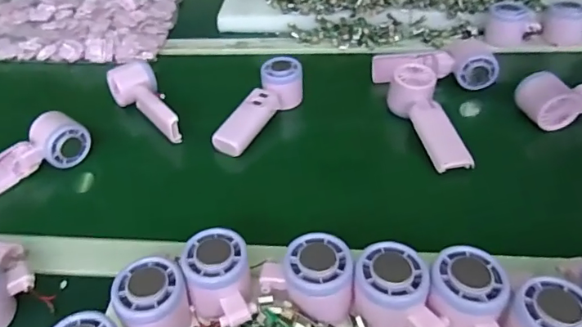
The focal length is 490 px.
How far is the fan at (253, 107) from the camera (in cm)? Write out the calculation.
Edge pixels: (297, 60), (229, 156)
Physical size ≈ 15.7 cm
Size in pixels = sqrt((297 - 229)^2 + (156 - 60)^2) = 118 px
Depth = focal length * physical size / size in pixels = 490 * 15.7 / 118 = 65.2 cm
